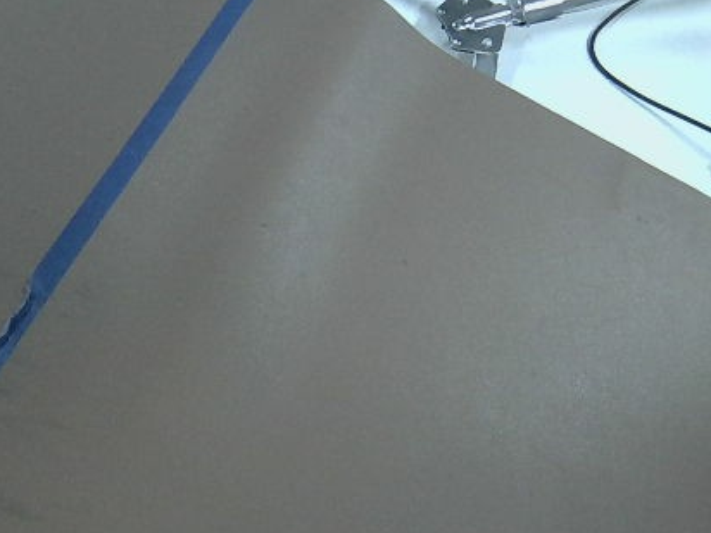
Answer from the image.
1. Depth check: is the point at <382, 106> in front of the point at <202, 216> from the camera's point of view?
nope
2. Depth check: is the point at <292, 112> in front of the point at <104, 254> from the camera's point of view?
nope
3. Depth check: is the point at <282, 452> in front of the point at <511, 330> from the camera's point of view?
yep
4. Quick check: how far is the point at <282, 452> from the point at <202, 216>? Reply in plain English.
In the real scene, the point at <282, 452> and the point at <202, 216> are separated by 0.100 m, point to point.
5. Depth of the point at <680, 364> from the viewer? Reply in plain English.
Relative to the camera, the point at <680, 364> sits at a depth of 0.361 m.
